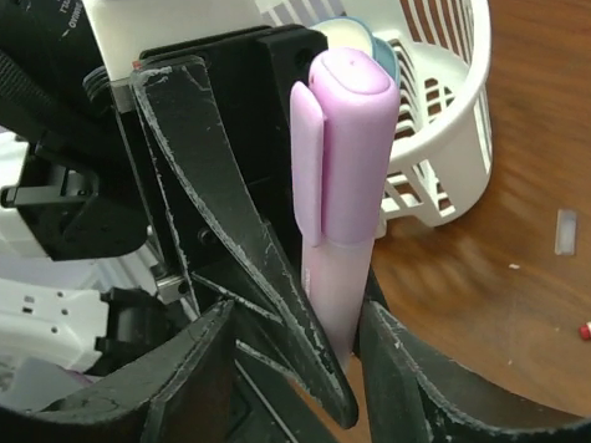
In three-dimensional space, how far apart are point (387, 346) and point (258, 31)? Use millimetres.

Estimated: 118 millimetres.

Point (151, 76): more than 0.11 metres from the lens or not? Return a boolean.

True

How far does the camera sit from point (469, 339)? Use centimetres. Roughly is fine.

About 43 centimetres.

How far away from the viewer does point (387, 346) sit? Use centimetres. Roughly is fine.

The camera is 10 centimetres from point (387, 346).

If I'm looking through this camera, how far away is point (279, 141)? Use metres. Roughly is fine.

Somewhere near 0.17 metres.

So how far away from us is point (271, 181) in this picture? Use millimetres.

Maybe 187 millimetres.

